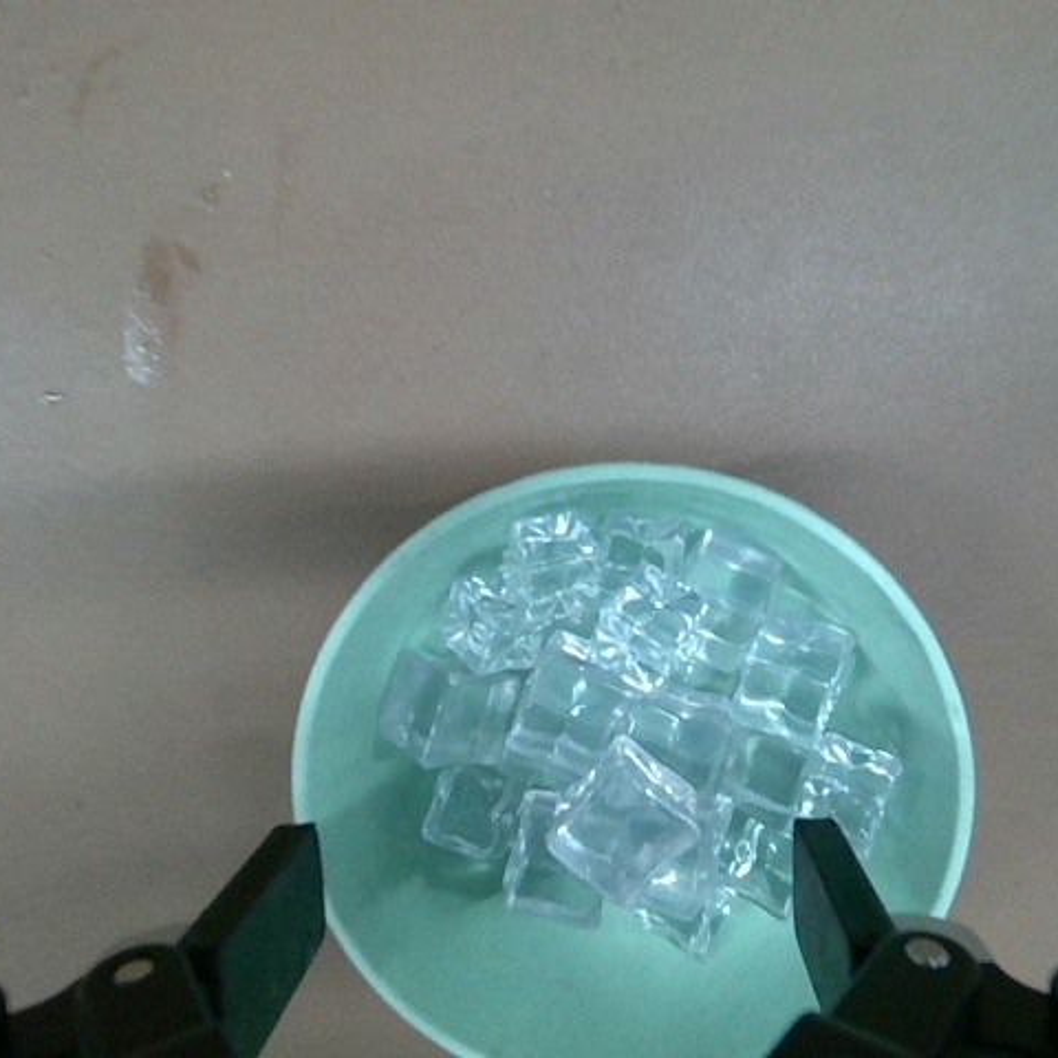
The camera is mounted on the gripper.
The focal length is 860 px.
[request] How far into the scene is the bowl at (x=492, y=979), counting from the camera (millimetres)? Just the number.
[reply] 193
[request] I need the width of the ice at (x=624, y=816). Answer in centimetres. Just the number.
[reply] 3.3
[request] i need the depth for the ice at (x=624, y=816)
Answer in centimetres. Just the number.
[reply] 19.9
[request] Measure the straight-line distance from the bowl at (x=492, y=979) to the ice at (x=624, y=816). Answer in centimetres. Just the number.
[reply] 4.7
